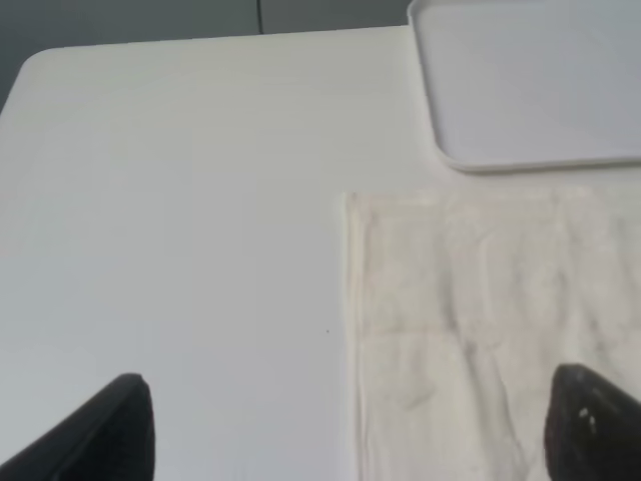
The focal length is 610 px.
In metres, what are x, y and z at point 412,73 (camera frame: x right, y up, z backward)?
(0.090, 0.162, -0.606)

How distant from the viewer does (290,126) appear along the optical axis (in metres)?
0.560

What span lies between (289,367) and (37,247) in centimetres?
22.5

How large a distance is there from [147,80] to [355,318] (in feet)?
1.111

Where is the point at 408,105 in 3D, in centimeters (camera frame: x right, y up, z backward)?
(8.2, 12.4, -57.5)

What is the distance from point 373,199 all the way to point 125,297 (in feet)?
0.679

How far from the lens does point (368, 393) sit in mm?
394

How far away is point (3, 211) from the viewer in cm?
50.1

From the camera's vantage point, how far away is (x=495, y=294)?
440 millimetres

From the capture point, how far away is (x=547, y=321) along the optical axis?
1.394 ft

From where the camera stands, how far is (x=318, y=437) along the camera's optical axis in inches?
14.84

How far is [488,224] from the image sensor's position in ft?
1.579

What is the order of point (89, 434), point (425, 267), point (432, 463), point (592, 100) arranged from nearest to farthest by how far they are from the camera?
point (89, 434) → point (432, 463) → point (425, 267) → point (592, 100)

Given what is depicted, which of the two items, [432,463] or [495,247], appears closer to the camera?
[432,463]

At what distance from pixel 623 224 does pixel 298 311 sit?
0.263 metres

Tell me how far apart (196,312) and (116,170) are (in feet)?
0.552

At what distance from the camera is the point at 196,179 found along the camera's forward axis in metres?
0.519

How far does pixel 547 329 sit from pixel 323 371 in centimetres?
15.7

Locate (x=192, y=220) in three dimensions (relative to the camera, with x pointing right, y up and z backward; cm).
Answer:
(-10.3, 1.3, -49.0)

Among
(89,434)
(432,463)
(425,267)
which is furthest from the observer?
(425,267)

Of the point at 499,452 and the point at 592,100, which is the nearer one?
the point at 499,452

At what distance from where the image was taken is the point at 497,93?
58.2 cm
